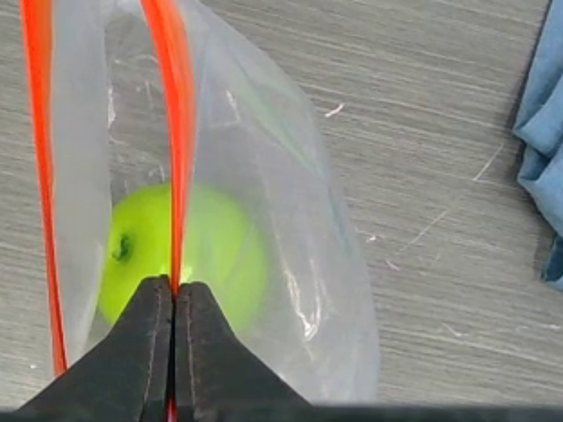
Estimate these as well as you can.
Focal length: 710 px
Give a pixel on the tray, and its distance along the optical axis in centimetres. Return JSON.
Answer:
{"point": null, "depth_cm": null}
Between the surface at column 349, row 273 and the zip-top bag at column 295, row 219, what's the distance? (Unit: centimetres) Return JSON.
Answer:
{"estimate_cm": 4.2}
